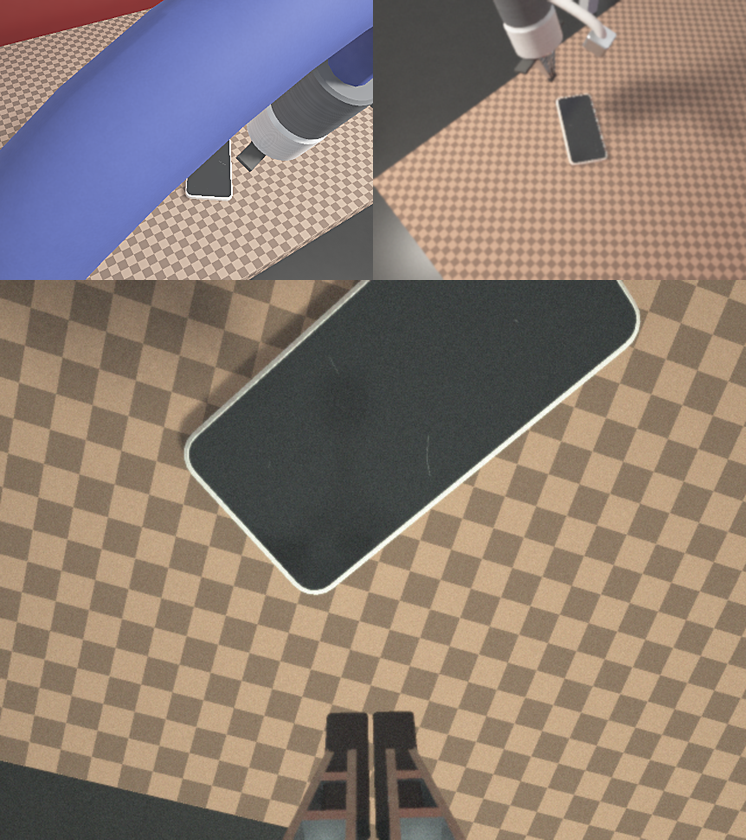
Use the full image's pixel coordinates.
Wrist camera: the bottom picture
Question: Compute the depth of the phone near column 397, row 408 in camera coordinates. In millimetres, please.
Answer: 195 millimetres.

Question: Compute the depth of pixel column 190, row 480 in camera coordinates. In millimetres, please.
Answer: 206 millimetres.

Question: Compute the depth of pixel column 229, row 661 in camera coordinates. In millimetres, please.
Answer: 225 millimetres.

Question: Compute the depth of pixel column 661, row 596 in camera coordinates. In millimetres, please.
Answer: 226 millimetres.

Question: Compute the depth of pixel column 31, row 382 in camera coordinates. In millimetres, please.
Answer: 195 millimetres.

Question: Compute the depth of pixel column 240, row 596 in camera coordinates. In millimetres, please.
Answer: 218 millimetres.

